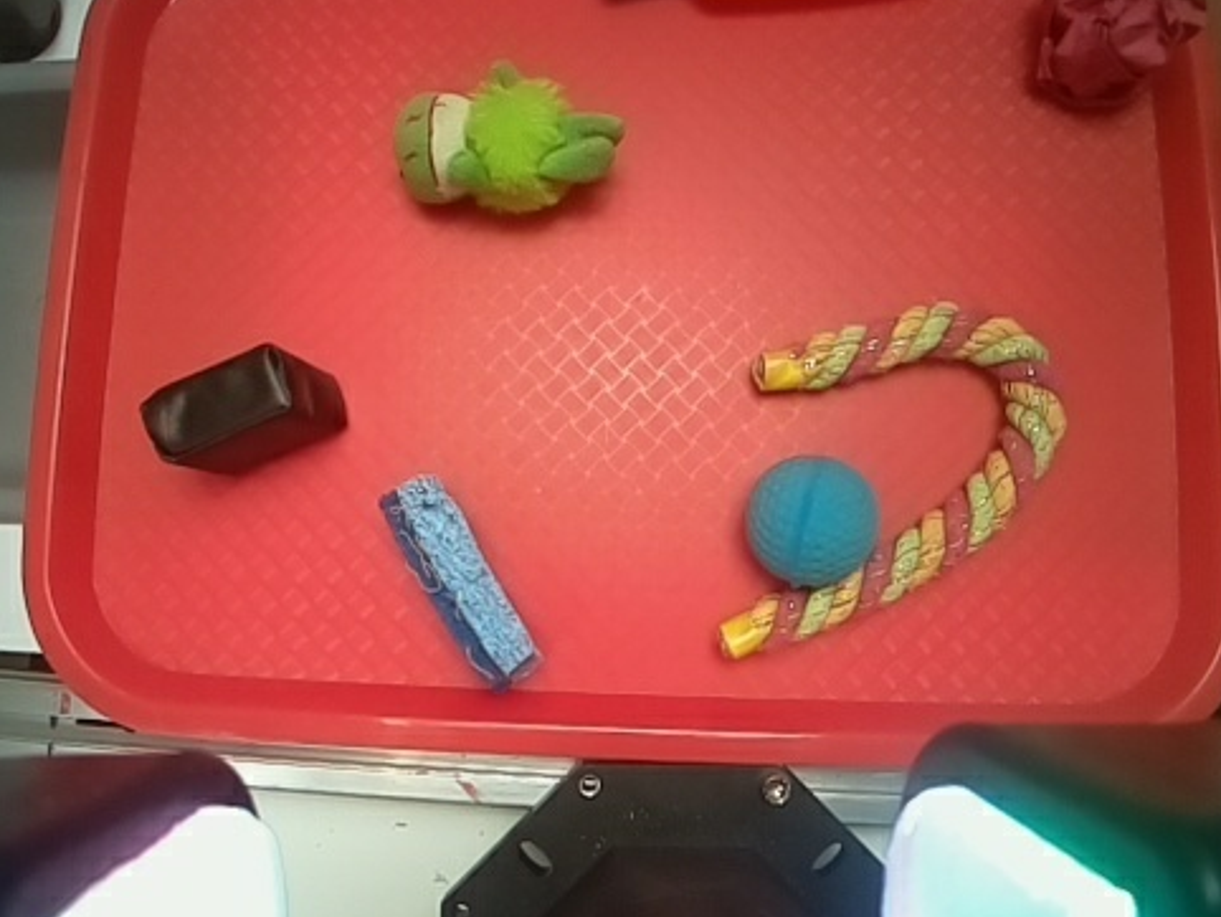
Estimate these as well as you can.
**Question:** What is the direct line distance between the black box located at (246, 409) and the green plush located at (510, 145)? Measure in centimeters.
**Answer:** Just about 11.9 cm.

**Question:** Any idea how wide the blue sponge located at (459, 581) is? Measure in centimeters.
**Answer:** I'd put it at 2.1 cm.

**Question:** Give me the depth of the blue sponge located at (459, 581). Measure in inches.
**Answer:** Around 10.4 in.

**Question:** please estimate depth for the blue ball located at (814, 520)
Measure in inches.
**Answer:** The blue ball located at (814, 520) sits about 10.3 in away.

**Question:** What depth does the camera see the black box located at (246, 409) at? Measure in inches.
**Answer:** Maybe 10.0 in.

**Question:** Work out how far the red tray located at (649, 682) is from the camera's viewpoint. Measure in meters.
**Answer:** About 0.287 m.

